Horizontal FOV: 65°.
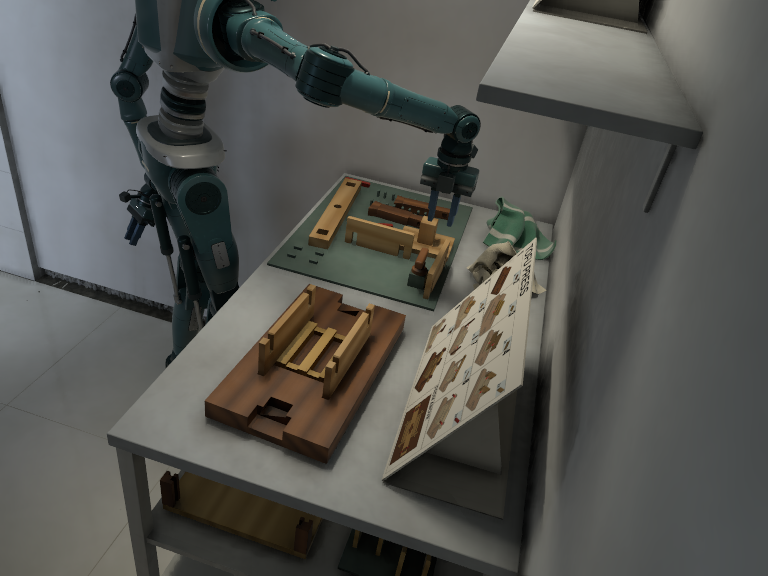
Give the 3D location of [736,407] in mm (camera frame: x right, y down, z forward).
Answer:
(206, 70, 354)

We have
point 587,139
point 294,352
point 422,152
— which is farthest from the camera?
point 422,152

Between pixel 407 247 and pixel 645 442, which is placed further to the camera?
pixel 407 247

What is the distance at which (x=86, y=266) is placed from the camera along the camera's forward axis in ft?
7.949

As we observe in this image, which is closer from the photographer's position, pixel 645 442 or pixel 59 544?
pixel 645 442

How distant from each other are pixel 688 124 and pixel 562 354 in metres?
0.518

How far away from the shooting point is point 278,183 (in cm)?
198.1

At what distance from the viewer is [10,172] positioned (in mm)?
2236

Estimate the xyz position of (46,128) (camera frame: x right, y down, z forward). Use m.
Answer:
(-1.185, -0.560, 2.124)

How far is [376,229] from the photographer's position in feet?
4.827

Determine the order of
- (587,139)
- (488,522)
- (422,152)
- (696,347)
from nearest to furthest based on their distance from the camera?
1. (696,347)
2. (488,522)
3. (587,139)
4. (422,152)

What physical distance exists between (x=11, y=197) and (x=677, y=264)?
245.4 centimetres

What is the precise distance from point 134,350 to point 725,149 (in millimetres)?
2161

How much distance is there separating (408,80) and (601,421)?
128.3cm

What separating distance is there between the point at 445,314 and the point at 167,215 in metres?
0.910

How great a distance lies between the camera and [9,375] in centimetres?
206.8

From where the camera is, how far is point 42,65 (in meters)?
1.996

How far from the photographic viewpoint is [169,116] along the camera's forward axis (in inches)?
57.10

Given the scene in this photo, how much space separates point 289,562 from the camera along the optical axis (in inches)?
43.23

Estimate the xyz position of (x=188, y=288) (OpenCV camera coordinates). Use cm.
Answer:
(-52.3, 0.1, 161.8)

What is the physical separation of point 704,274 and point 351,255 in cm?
105.9

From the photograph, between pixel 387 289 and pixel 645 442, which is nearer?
pixel 645 442

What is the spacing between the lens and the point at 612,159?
1.058 metres
